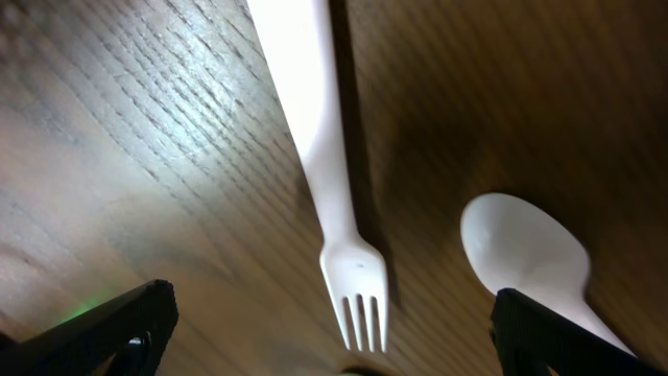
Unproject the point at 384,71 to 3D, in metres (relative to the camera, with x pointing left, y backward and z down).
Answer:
(-0.016, -0.100, -0.034)

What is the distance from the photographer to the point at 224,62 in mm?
108

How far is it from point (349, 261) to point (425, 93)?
69 mm

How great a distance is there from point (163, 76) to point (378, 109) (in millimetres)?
73

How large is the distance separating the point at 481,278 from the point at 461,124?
0.190ft

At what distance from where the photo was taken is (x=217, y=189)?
0.134 metres

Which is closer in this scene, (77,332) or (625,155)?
(77,332)

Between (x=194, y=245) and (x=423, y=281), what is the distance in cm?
10.1

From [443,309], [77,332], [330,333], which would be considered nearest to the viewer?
[77,332]

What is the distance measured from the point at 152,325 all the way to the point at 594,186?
135 mm

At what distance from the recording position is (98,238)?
162 mm

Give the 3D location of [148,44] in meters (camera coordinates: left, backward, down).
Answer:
(0.059, -0.109, -0.046)

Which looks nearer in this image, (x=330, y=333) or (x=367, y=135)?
(x=367, y=135)

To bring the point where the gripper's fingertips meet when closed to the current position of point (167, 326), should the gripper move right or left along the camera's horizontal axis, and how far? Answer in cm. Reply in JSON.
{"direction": "left", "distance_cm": 4.6}

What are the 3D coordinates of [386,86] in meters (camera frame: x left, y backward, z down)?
(-0.017, -0.102, -0.030)

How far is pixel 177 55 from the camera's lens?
0.360ft

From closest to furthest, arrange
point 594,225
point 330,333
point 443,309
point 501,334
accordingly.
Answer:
point 501,334
point 594,225
point 443,309
point 330,333

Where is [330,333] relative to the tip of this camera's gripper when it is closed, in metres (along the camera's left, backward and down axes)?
(0.000, -0.070, 0.037)

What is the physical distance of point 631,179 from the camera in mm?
102

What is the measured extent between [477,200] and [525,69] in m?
0.042

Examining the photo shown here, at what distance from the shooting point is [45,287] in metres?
0.192

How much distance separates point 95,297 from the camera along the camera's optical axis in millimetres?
188

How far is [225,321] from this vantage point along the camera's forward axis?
17.6cm

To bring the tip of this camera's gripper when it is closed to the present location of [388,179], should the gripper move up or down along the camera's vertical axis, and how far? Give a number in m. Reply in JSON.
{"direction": "up", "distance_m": 0.037}

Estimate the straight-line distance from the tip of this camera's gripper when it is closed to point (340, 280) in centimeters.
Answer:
4.5

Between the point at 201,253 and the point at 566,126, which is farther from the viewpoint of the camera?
the point at 201,253

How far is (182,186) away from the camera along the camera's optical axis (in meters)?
0.136
